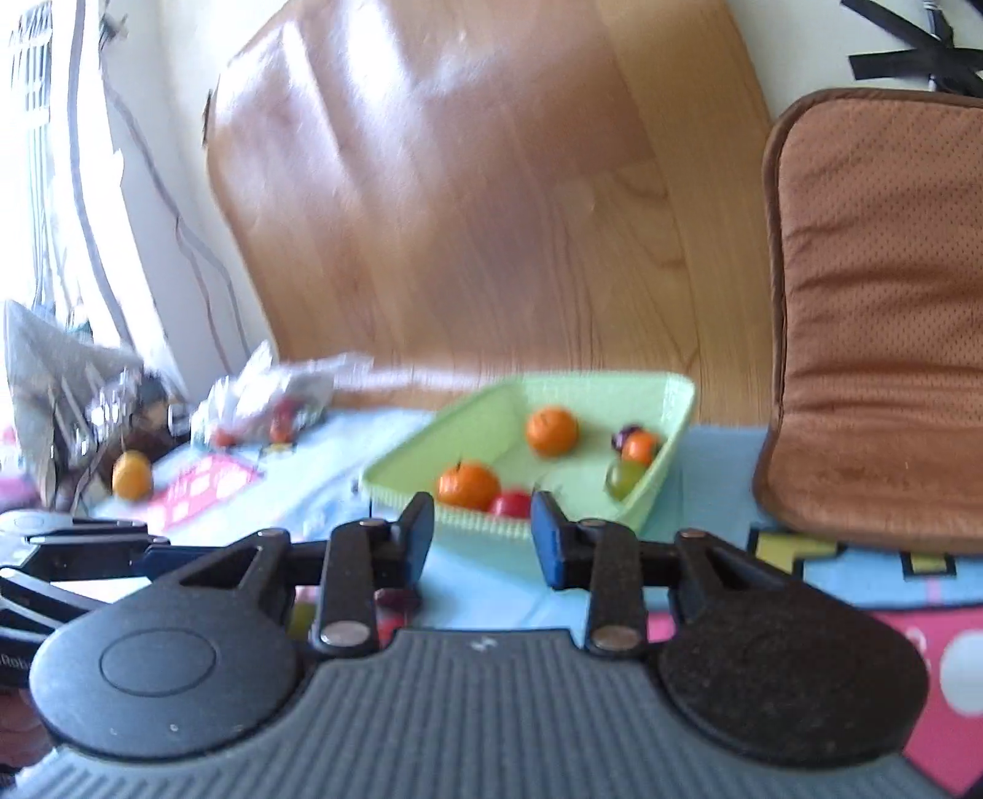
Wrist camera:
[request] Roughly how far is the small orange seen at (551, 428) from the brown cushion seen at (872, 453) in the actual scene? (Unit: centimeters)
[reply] 22.5
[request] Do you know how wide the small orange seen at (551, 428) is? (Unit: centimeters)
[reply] 3.9
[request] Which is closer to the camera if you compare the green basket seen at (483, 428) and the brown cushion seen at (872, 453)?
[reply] brown cushion
